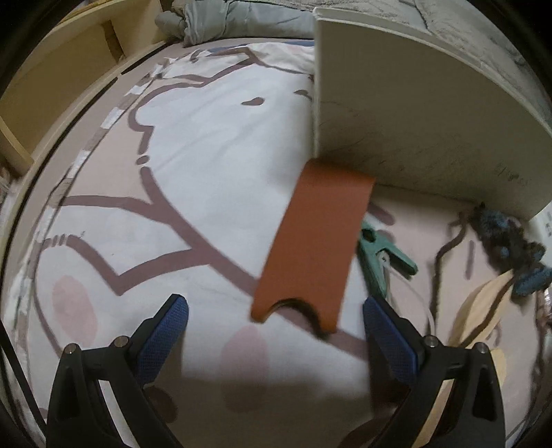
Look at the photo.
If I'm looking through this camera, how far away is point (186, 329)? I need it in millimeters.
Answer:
99 millimeters.
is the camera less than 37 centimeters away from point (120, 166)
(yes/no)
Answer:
Yes.
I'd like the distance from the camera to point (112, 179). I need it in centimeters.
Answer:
14.4 centimeters.
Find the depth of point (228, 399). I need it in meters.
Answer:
0.082 meters.
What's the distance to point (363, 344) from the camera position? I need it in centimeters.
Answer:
9.3 centimeters.
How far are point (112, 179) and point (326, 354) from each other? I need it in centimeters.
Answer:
20.8 centimeters.
